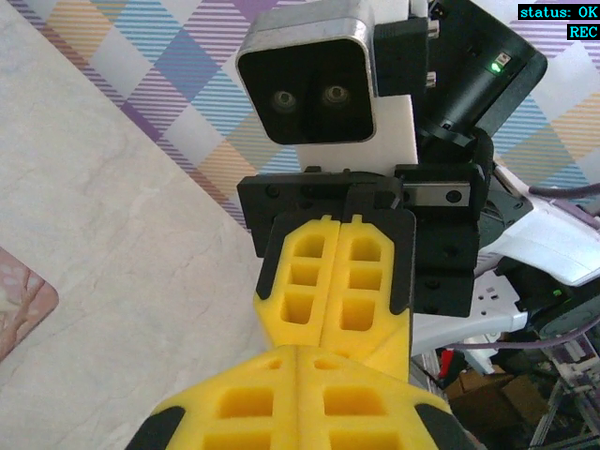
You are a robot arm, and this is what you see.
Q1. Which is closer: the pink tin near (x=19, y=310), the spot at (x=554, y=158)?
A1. the pink tin near (x=19, y=310)

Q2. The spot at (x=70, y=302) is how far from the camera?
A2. 14.8 in

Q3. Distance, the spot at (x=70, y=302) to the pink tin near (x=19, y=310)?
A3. 4.9 in

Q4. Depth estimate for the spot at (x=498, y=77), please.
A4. 7.1 in

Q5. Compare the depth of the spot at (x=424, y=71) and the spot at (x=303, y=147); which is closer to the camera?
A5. the spot at (x=424, y=71)

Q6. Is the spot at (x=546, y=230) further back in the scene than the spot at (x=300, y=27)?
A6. yes

